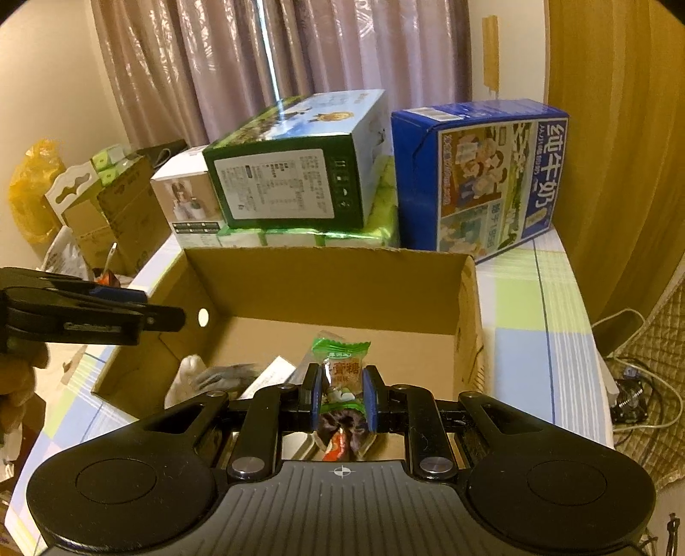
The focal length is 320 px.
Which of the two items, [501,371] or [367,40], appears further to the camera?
[367,40]

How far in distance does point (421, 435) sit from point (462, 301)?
24.3 cm

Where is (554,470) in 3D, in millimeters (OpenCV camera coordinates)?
(43, 36, 48)

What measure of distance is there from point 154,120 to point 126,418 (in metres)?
1.737

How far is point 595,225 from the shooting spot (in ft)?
1.617

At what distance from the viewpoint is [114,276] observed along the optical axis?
3.294ft

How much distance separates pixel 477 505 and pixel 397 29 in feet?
4.578

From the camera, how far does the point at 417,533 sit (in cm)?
3.9

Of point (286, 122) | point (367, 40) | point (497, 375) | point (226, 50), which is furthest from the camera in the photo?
point (226, 50)

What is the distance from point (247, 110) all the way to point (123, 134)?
0.918m

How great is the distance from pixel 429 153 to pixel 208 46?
139.1cm

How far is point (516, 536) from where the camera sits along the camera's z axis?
0.113 ft

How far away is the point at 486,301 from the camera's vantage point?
406 mm

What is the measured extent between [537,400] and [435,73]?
4.080 feet

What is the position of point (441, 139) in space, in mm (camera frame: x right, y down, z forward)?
(106, -166, 298)

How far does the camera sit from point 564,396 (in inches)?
11.44

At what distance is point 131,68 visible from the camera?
3.726ft

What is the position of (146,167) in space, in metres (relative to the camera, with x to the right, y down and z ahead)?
(-0.845, -0.557, 1.121)

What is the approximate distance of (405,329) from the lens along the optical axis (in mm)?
386

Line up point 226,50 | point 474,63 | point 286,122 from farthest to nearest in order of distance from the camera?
point 226,50 → point 474,63 → point 286,122

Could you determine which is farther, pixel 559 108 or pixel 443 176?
pixel 559 108

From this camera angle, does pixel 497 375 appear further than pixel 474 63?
No

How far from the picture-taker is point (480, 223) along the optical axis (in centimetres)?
40.1
